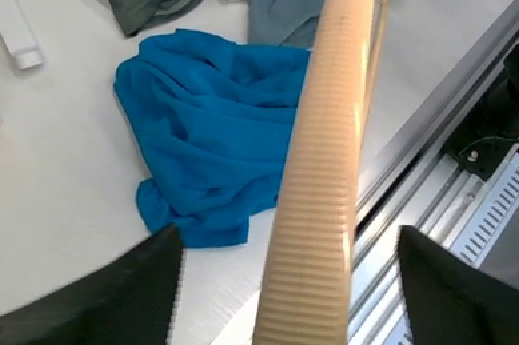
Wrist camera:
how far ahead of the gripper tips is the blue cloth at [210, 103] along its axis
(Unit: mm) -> ~274 mm
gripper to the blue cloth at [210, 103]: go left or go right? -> left
